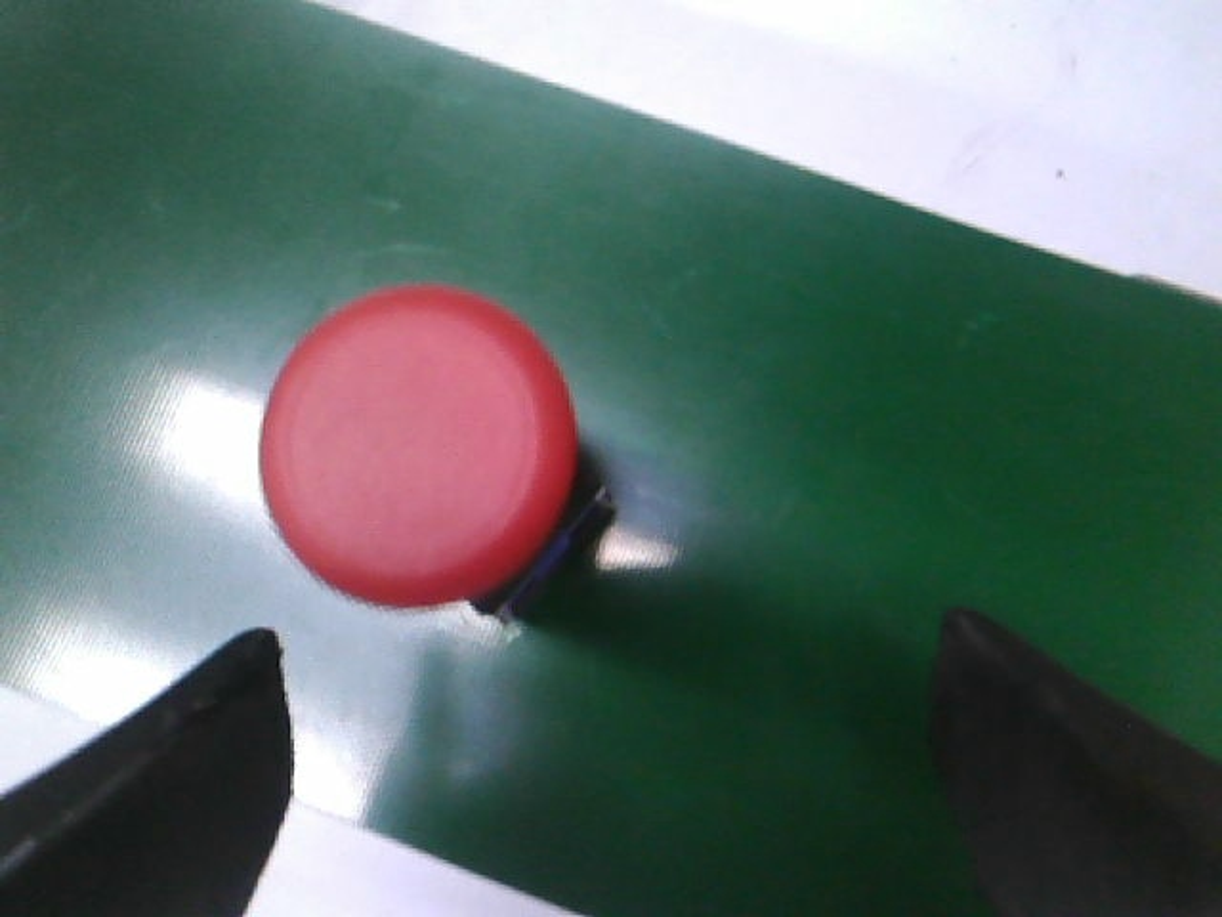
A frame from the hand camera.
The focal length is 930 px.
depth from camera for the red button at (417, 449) Around 87 mm
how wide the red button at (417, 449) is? Around 30 mm
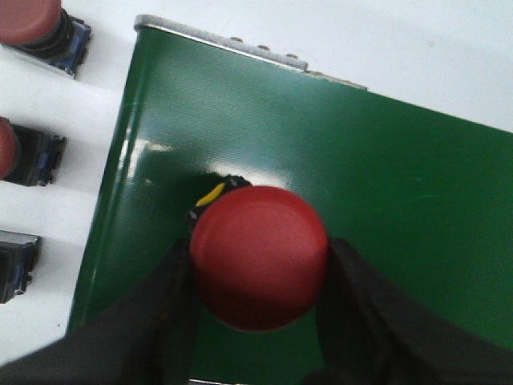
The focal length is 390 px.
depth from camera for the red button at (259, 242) Around 105 mm
